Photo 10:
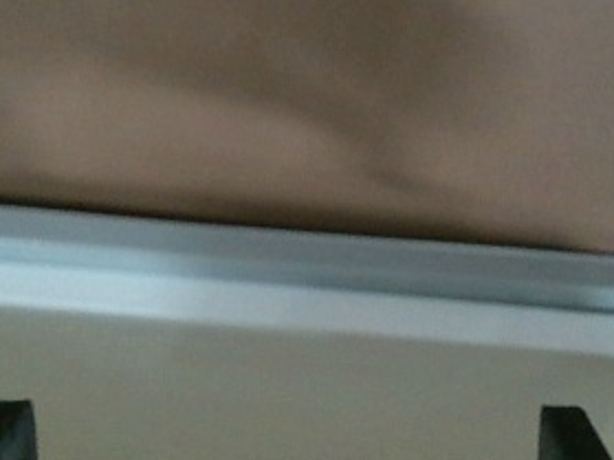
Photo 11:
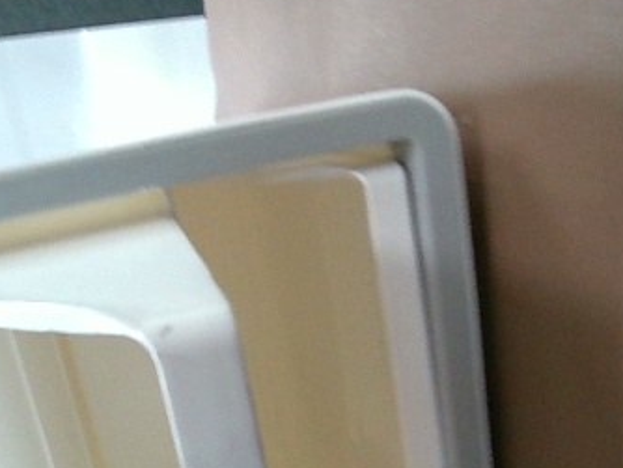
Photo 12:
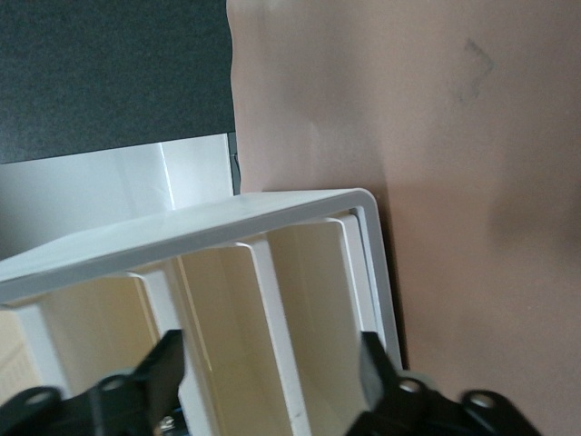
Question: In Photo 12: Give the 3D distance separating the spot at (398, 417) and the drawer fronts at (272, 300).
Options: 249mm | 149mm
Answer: 149mm

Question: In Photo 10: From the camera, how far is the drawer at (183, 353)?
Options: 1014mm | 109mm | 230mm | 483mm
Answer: 230mm

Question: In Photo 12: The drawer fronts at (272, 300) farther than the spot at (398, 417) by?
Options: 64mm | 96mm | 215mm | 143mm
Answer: 143mm

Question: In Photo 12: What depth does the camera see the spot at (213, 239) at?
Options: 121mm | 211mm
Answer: 211mm

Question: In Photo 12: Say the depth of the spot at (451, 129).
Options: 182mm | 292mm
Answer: 182mm

